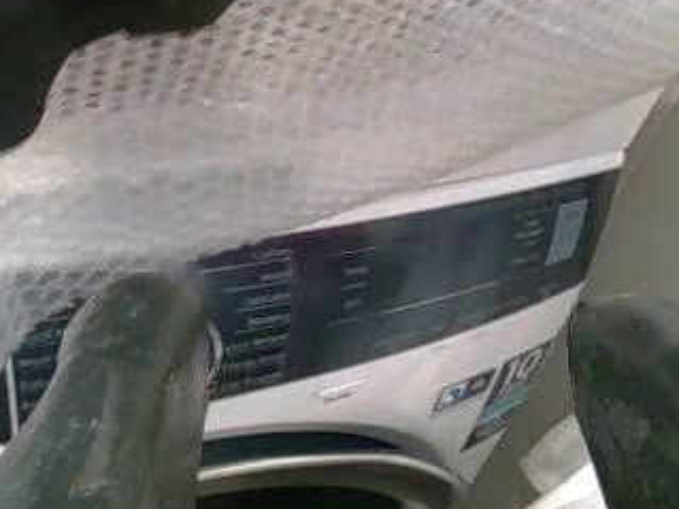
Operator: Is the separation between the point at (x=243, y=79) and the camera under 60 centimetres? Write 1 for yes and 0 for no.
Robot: 1
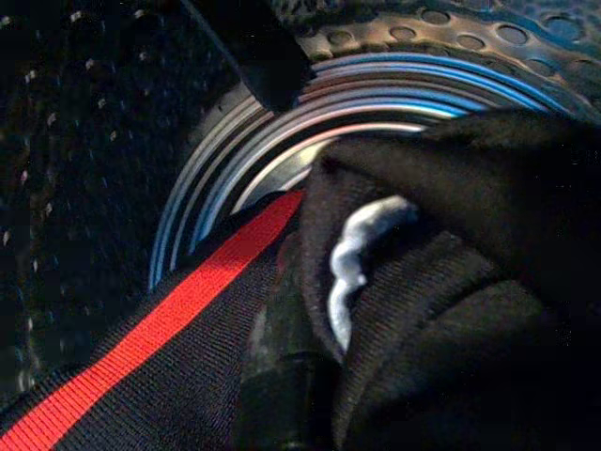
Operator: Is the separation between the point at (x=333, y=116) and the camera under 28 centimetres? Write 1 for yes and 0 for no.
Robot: 0
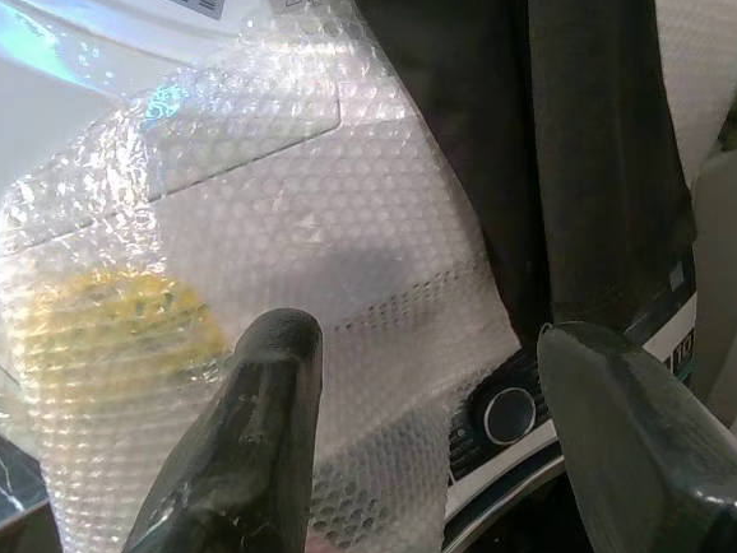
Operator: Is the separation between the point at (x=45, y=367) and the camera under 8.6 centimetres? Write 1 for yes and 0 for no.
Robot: 0
